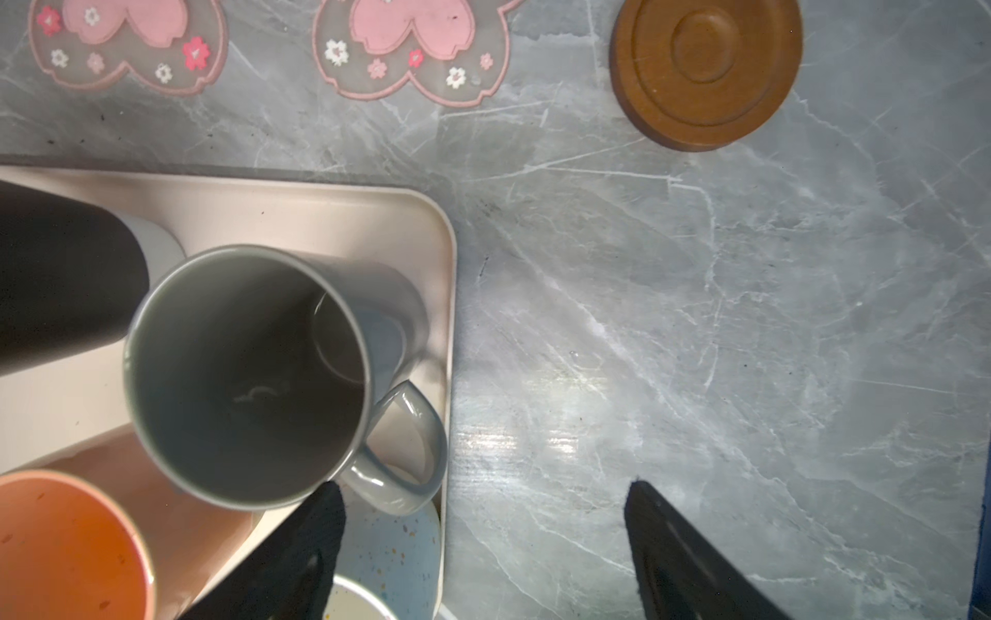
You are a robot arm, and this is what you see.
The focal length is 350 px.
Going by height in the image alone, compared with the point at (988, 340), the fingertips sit lower.
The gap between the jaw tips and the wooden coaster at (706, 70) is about 25.2 cm.
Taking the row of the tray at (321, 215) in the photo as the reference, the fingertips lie below it.
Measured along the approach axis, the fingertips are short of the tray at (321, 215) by 15.7 cm.
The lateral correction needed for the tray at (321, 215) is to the left.
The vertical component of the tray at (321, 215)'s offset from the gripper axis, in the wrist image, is 3.3 cm up.
